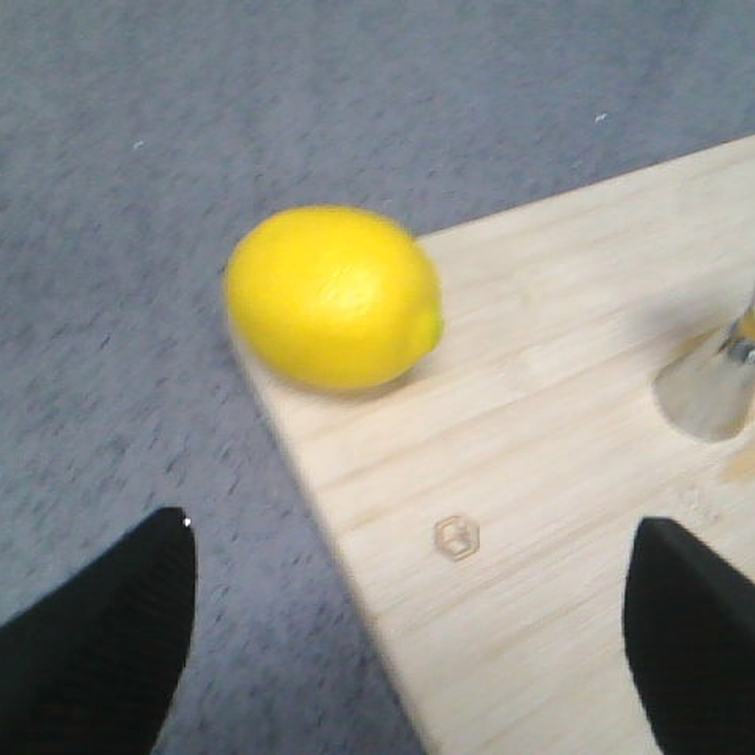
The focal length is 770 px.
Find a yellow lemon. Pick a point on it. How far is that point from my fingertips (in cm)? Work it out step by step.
Where the fingertips would meet: pixel (415, 566), depth: about 11.6 cm
Yellow lemon: pixel (331, 287), depth: about 26.7 cm
Ahead = object depth - fingertip depth = 26.7 - 11.6 = 15.1 cm
Right of the fingertips: about -3.0 cm
Down from the fingertips: about -5.3 cm
Straight-line distance = sqrt(ahead^2 + right^2 + down^2) = sqrt(15.1^2 + (-3.0)^2 + (-5.3)^2) = 16.3 cm
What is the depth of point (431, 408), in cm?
31.4
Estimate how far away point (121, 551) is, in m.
0.096
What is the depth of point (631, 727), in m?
0.250
